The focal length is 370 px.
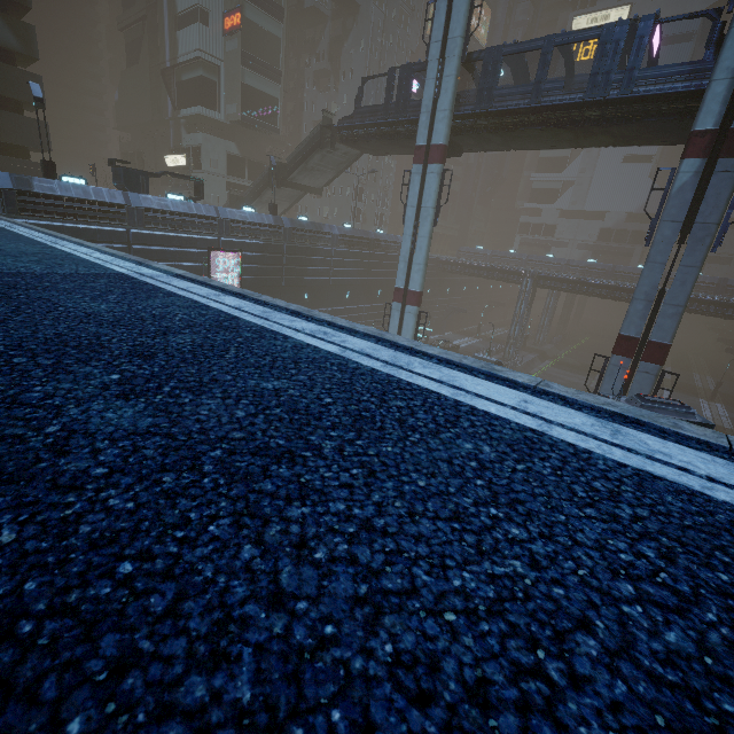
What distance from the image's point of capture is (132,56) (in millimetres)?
49250

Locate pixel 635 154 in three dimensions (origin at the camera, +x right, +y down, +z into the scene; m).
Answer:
(49.65, -39.27, 67.75)

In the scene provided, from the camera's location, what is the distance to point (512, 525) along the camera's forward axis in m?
1.48

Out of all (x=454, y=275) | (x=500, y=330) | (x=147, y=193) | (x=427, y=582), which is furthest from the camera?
(x=500, y=330)

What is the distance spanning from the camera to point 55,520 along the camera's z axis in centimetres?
123

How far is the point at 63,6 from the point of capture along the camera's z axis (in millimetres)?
68688

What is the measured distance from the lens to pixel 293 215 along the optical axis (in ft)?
209

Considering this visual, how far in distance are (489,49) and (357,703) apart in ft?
93.9

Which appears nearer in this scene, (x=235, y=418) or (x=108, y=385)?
(x=235, y=418)

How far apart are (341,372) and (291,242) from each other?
106 ft

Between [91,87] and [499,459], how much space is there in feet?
356

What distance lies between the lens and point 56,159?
73875 mm

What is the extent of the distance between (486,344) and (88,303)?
57934mm

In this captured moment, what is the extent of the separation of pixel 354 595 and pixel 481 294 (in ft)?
240

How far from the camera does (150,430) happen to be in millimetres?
1803

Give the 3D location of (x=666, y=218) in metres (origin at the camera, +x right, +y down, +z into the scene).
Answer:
(13.69, -6.78, 16.75)

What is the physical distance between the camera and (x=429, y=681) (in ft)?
2.98

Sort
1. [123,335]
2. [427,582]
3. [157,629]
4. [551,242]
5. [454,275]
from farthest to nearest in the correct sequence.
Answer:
[551,242] > [454,275] > [123,335] > [427,582] > [157,629]

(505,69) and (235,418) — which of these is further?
(505,69)

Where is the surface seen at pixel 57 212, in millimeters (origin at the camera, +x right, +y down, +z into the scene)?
(-17067, -8518, 20266)

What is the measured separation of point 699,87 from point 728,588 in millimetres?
23536

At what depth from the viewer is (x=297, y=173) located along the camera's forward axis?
3341cm

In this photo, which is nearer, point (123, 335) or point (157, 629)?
point (157, 629)
